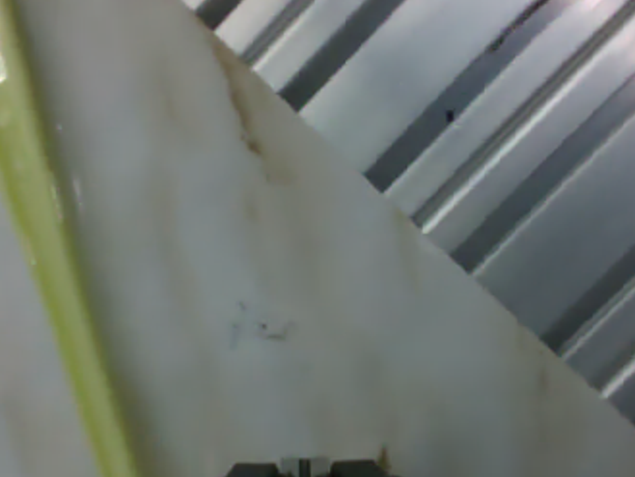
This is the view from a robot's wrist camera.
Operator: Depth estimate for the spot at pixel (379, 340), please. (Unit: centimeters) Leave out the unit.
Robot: 29.3
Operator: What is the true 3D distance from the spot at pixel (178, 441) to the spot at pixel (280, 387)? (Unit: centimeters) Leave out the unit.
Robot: 4.1
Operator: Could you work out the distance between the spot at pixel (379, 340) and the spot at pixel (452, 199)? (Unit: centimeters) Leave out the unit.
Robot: 5.3
